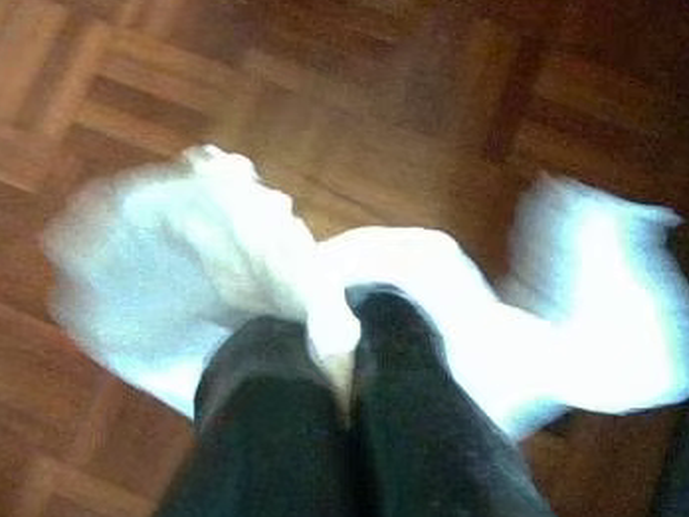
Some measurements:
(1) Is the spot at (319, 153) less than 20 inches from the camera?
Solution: no
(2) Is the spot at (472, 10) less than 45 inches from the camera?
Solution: yes
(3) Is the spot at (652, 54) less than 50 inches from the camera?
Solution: yes
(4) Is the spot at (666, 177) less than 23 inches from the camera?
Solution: no
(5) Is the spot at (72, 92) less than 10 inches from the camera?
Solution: no
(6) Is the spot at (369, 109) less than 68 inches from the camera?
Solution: yes
